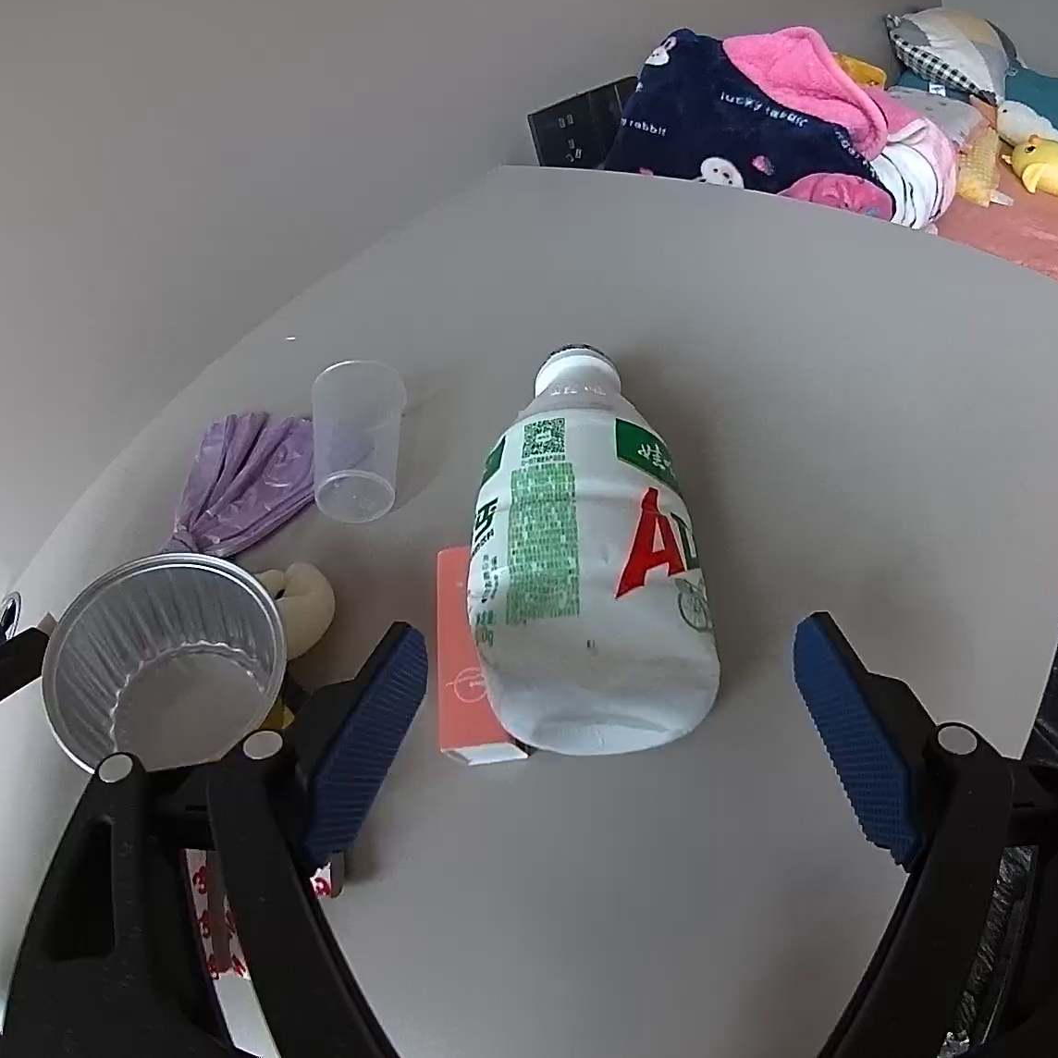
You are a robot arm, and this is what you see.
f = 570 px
**What does the white plastic bottle at (587, 605) measure across?**
6.3 cm.

**So how far away from us is the white plastic bottle at (587, 605) in this picture?**
13.3 cm.

